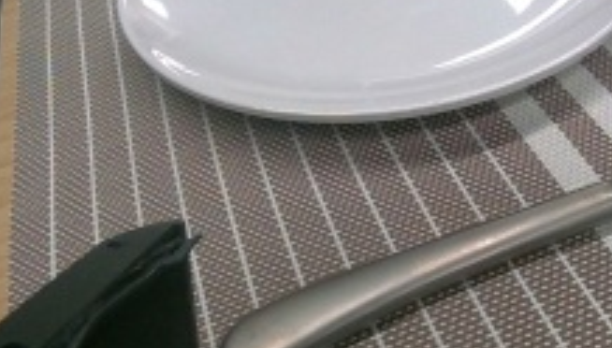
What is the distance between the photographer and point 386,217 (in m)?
0.17

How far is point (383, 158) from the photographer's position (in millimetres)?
184

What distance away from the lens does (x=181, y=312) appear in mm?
88

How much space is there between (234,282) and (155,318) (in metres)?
0.08

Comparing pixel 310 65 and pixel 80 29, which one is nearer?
pixel 310 65

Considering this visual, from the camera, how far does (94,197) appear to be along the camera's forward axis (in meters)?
0.20

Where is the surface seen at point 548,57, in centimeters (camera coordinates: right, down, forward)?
(7.1, -3.4, 17.2)

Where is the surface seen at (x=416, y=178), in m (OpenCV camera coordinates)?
(0.033, 0.001, 0.175)

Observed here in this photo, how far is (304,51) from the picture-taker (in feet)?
0.72

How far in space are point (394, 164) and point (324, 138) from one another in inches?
1.01

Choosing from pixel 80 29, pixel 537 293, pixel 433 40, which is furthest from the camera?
pixel 80 29

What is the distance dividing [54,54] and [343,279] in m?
0.17

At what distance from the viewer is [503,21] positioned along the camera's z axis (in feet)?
0.68

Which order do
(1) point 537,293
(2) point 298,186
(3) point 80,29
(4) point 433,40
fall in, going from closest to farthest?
(1) point 537,293, (2) point 298,186, (4) point 433,40, (3) point 80,29

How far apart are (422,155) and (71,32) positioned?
163 mm

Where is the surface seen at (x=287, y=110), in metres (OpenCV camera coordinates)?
(-0.004, -0.018, 0.178)

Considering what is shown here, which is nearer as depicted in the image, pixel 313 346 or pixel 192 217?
pixel 313 346

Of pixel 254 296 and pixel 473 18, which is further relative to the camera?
pixel 473 18

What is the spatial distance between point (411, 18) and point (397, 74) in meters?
0.03

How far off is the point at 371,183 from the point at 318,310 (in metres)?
0.05

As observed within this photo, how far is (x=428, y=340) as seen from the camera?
14.1 cm

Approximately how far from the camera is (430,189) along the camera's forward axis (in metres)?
0.17

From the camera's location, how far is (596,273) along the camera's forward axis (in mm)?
142
